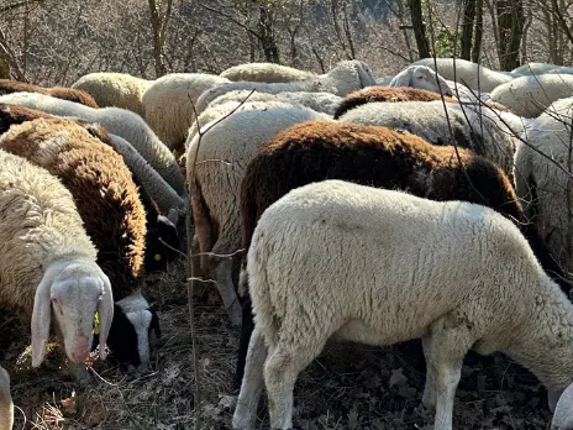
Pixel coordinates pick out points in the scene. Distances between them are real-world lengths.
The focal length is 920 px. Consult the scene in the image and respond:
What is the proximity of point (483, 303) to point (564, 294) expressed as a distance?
2.28 feet

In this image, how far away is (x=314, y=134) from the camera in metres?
5.18

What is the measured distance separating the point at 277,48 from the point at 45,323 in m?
11.7

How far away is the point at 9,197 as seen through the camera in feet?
17.1

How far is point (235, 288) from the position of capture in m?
6.04

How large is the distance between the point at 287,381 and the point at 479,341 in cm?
107

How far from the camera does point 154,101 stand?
32.1 ft

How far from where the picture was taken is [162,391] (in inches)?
198

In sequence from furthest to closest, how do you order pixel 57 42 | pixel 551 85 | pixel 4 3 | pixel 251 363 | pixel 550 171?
pixel 57 42 → pixel 4 3 → pixel 551 85 → pixel 550 171 → pixel 251 363

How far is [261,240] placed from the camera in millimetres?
4298

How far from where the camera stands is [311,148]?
16.7 ft

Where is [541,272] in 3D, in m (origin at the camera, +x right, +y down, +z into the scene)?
(1.29, 0.29, 4.70)

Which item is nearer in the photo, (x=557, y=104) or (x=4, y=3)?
(x=557, y=104)

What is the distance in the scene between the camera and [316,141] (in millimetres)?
5137

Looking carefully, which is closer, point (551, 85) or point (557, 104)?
point (557, 104)

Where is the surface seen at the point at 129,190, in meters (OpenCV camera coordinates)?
(-1.02, -0.16, 5.94)

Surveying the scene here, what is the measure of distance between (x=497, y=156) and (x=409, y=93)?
133 cm

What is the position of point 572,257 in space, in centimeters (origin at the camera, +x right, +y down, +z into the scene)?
(177, 26, 579)

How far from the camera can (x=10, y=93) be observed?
8.96 m

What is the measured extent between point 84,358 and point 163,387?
1.81 ft

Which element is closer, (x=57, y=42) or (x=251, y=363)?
(x=251, y=363)

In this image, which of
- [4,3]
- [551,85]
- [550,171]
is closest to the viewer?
[550,171]

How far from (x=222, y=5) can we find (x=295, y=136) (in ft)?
43.2
